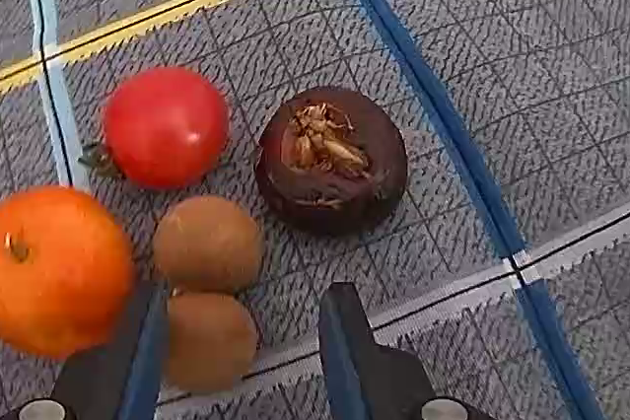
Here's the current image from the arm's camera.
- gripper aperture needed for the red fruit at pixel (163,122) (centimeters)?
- 3.1 cm
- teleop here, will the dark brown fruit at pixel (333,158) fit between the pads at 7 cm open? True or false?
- true
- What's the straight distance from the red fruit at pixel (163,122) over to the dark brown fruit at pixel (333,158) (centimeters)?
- 4.2 cm
